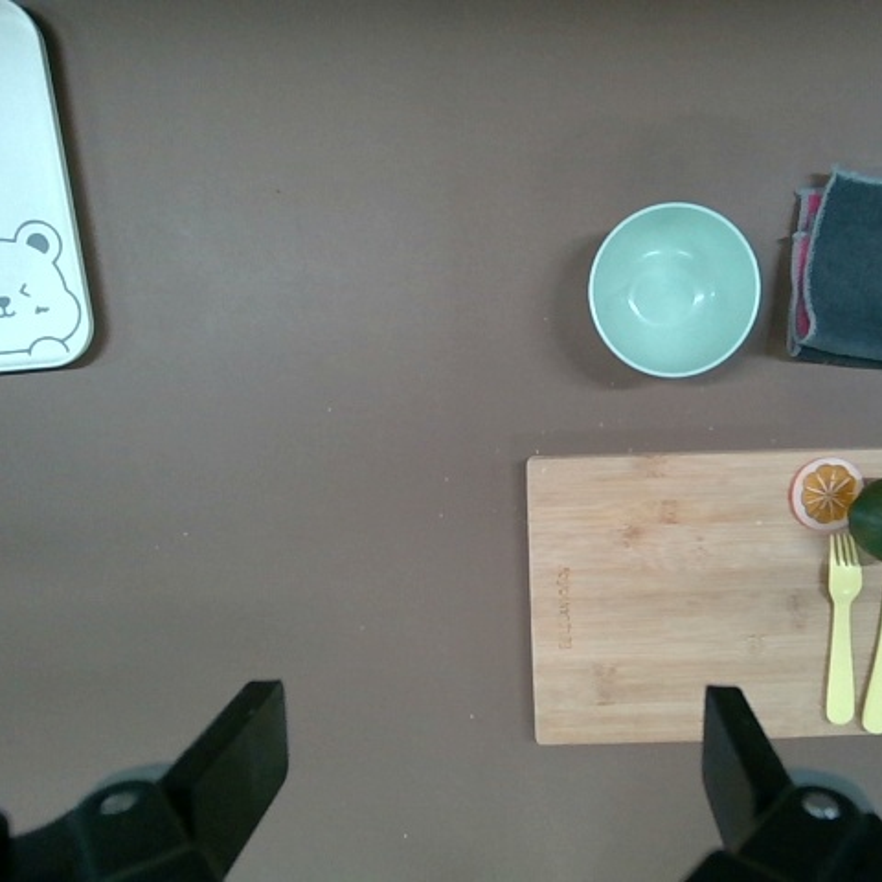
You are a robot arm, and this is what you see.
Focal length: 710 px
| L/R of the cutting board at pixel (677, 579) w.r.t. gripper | right |
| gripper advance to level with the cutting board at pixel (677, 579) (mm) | 389 |
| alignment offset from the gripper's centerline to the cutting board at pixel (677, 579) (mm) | 116 right / 93 down |
